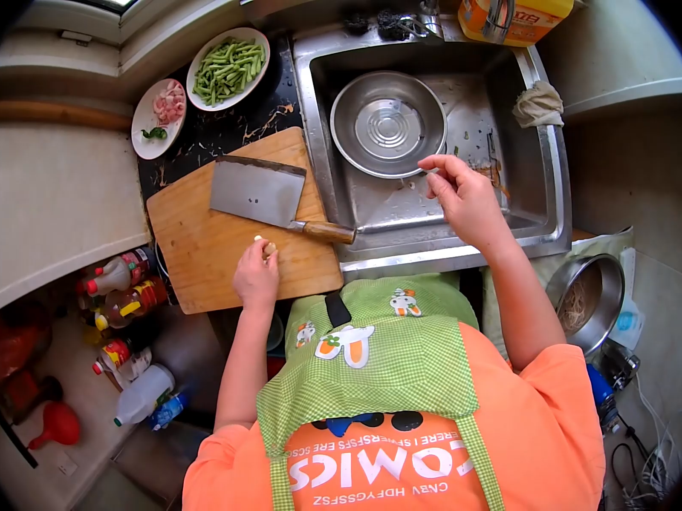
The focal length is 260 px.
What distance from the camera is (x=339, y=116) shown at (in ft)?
2.058

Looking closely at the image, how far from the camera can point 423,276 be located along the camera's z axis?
45.3 centimetres

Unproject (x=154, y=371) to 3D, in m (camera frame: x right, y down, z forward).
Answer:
(-0.622, 0.379, 0.649)

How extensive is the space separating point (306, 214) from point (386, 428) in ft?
1.214

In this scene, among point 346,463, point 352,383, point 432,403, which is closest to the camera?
point 346,463

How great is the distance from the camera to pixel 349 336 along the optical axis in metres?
0.275

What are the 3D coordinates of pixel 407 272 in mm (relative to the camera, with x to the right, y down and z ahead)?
(129, 33, 499)

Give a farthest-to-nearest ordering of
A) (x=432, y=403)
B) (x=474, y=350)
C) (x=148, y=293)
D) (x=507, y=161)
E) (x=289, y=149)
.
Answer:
1. (x=507, y=161)
2. (x=148, y=293)
3. (x=289, y=149)
4. (x=474, y=350)
5. (x=432, y=403)

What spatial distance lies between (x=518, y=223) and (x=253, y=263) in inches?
24.83

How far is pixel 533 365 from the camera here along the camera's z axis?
0.235m

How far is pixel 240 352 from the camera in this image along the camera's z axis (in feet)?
1.229

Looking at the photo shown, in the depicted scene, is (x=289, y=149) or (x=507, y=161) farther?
(x=507, y=161)

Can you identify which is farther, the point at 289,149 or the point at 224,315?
the point at 224,315

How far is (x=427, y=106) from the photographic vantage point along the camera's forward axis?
0.561 meters

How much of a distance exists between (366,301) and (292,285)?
17.5 centimetres

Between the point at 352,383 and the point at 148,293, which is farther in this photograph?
the point at 148,293

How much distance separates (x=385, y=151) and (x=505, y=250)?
482 mm

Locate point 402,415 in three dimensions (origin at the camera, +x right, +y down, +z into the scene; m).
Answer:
(0.056, 0.141, 0.197)

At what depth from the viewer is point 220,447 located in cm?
21.0

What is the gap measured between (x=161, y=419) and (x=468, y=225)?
1.020 m

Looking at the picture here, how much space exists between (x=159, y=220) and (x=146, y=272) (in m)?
0.138

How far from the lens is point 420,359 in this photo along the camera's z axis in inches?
8.88

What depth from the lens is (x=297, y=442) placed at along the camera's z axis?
192 millimetres
